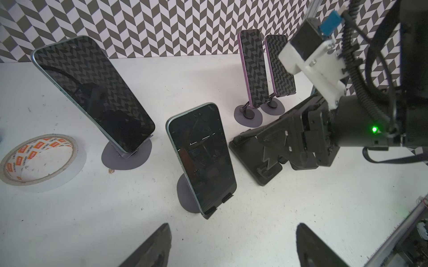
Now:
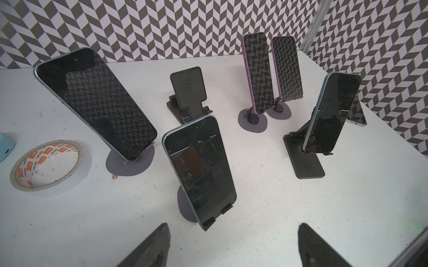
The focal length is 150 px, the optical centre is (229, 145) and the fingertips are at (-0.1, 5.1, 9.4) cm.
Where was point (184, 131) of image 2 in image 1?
[188, 117]
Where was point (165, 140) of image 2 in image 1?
[169, 124]
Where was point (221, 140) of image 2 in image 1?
[222, 129]
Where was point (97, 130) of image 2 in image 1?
[95, 120]
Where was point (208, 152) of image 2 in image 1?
[210, 142]
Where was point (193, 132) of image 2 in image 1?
[196, 119]
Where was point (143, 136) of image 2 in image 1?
[142, 128]
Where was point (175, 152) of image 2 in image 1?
[178, 138]
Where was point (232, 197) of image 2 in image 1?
[232, 187]
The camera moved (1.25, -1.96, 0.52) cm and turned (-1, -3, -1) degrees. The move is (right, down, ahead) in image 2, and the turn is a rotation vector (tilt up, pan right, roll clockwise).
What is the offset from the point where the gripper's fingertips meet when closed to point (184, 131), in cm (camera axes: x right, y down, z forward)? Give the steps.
Match in image 1: (188, 117)
Lens distortion: small
With the camera's turn undone = (188, 117) rotated by (1, 3, 1) degrees = (197, 114)
Disparity in y = 114 - 131 = -17 px
Pixels from centre = 114 - 145 = -31 px
Depth = (focal length × move down - pixels from centre × move ahead) / disparity = (150 × (-1.96) - (-31) × 0.52) / (-17) = (-294 - (-16.12)) / (-17) = -277.88 / (-17) = 16.3 cm
Right of the camera ≈ -5.0 cm
Down from the camera ≈ -1.4 cm
From the fingertips = (right, down, depth) - fingertips = (-5.0, -1.4, 16.3) - (-0.1, 5.1, 9.4) = (-4.9, -6.5, 6.9) cm
Is that point where the fingertips would close? no
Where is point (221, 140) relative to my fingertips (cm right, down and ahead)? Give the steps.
Match in image 1: (222, 129)
Lens distortion: small, but non-square pixels can throw off triangulation
Estimated depth ≈ 20.9 cm
Right of the camera = (x - centre x) × depth / focal length = (221 - 229) × 20.9 / 150 = -1.1 cm
Down from the camera = (y - centre y) × depth / focal length = (140 - 145) × 20.9 / 150 = -0.7 cm
From the fingertips = (right, down, depth) - fingertips = (-1.1, -0.7, 20.9) - (-0.1, 5.1, 9.4) = (-1.0, -5.8, 11.5) cm
Is that point where the fingertips would close? no
